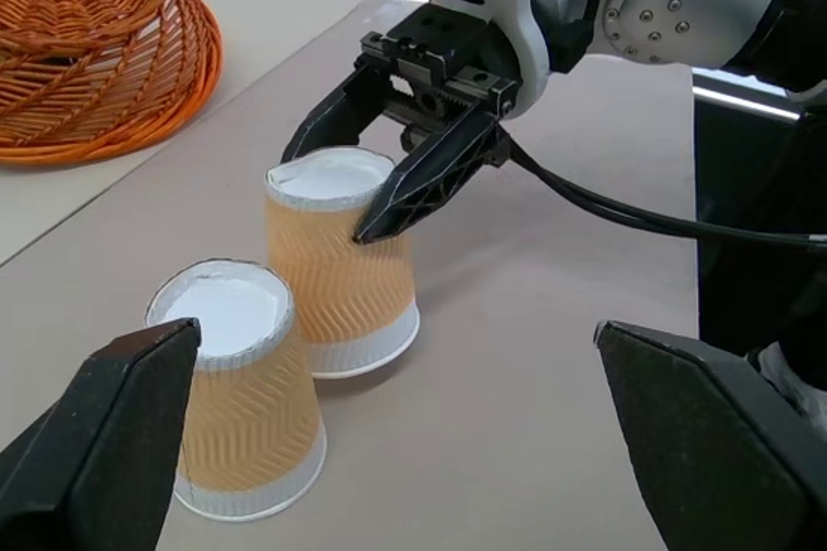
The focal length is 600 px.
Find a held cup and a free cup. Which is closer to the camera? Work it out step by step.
Held cup: at (339, 279), depth: about 24.0 cm
Free cup: at (243, 391), depth: about 19.6 cm
Depths: 19.6 < 24.0
Closer: free cup
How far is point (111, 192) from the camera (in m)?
0.41
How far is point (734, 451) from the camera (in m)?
0.07
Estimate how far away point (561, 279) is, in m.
0.33
